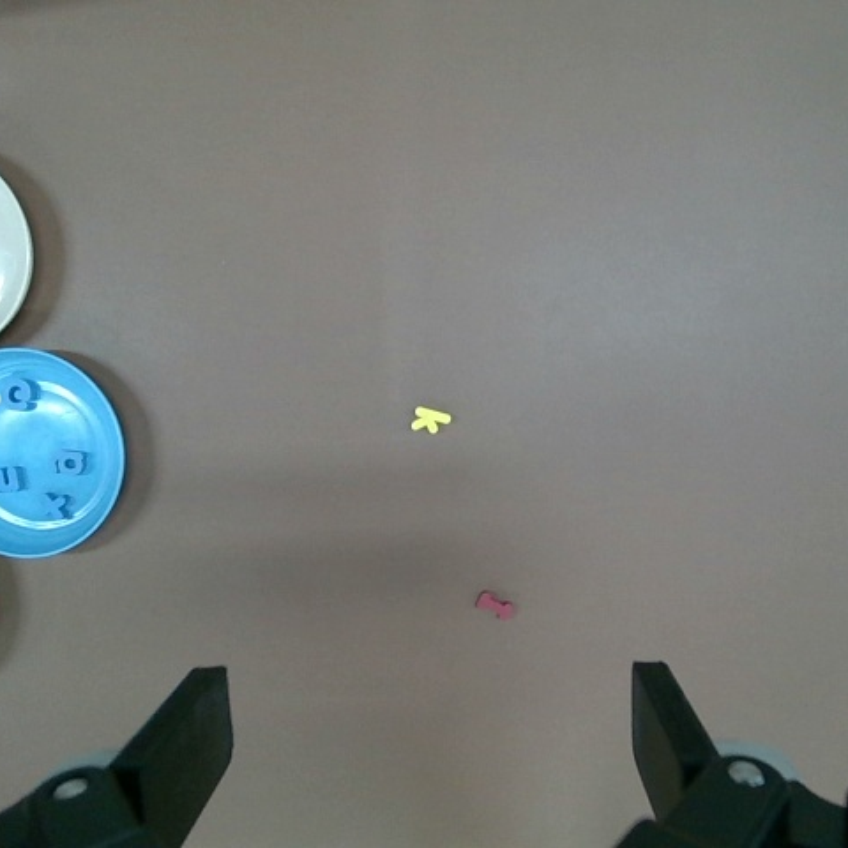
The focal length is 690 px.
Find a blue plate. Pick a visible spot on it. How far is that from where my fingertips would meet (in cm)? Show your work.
Where the fingertips would meet: pixel (430, 676), depth ≈ 16.4 cm
Blue plate: pixel (22, 449), depth ≈ 65.8 cm
Ahead = object depth - fingertip depth = 65.8 - 16.4 = 49.4 cm
Right of the fingertips ≈ -42.9 cm
Down from the fingertips ≈ -3.8 cm
Straight-line distance = √(ahead² + right² + down²) = √(49.4² + (-42.9)² + (-3.8)²) = 65.5 cm
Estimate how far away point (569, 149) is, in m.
0.61
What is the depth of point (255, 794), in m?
0.68
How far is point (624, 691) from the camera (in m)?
0.65
